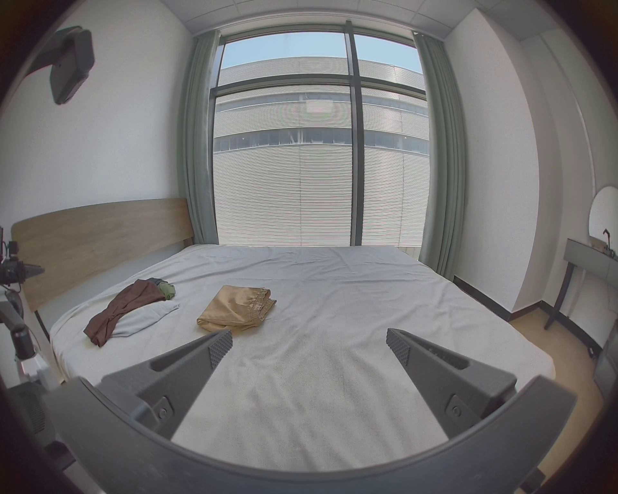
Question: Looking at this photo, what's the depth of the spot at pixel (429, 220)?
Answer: 51.6 in.

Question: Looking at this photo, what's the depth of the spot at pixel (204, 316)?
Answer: 19.1 in.

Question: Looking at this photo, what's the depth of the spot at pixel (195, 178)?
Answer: 50.9 in.

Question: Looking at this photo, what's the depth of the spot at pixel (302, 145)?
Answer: 55.5 in.

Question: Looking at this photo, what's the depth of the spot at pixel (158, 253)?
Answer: 41.3 in.

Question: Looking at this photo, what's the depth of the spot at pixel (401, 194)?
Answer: 55.5 in.

